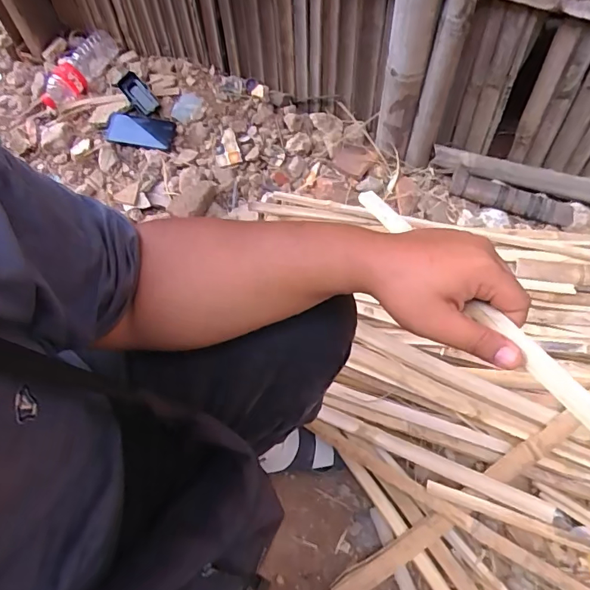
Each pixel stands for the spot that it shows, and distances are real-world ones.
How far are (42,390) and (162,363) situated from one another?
0.448ft

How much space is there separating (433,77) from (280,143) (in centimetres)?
36.1

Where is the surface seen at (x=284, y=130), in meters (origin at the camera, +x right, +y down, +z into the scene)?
(-0.024, -0.378, 1.092)

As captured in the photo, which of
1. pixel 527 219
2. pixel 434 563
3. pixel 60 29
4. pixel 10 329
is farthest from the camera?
pixel 60 29

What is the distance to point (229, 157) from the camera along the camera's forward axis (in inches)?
42.04

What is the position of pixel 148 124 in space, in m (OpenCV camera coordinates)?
(-0.335, -0.391, 1.085)

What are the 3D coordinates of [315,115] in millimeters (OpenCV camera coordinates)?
(48, -417, 1100)

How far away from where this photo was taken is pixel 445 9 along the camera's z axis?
78.1cm

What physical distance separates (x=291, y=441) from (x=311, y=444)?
0.033 meters

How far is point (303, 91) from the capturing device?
3.798 ft

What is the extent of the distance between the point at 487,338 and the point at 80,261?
0.285 m

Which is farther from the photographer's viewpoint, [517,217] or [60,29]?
[60,29]

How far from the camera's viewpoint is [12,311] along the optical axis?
271mm

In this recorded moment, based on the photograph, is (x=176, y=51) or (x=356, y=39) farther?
(x=176, y=51)

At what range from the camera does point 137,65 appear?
118.4 cm

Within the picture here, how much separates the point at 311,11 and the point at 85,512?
1.014 metres

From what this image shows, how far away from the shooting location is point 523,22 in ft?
2.571

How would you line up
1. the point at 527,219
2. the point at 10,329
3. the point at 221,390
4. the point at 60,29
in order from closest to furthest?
the point at 10,329 < the point at 221,390 < the point at 527,219 < the point at 60,29

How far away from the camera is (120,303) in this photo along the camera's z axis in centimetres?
36.7

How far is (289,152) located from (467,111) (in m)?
0.381

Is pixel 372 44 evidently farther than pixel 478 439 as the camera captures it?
Yes

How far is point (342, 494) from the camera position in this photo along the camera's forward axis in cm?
77.2

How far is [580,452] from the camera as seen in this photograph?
720mm
